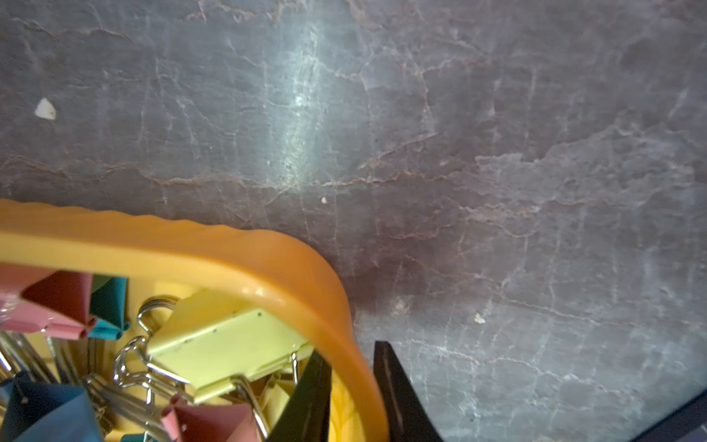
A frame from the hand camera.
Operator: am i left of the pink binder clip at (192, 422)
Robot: no
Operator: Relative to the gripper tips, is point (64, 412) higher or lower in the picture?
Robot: lower
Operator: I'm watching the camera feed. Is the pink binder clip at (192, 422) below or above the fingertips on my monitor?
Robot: below
